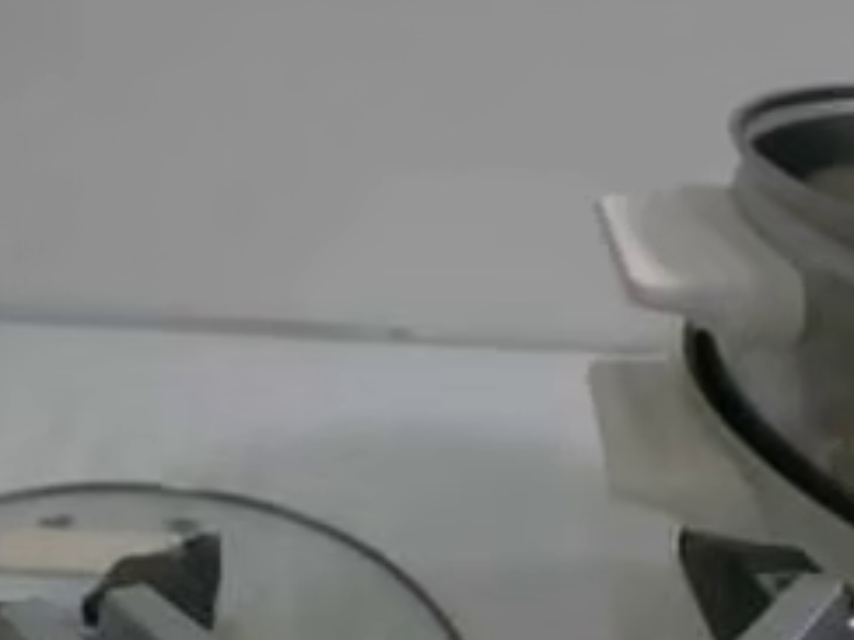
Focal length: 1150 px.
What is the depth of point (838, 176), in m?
0.433
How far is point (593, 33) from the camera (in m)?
0.657
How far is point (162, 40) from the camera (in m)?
0.647
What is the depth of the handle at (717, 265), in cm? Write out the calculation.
True size ≈ 4.5 cm
Endpoints: (617, 265), (792, 265)
Size in the image = 792 - 617 = 175 px
Depth = focal length * true size / size in the image = 1150 * 4.5 / 175 = 29.6 cm
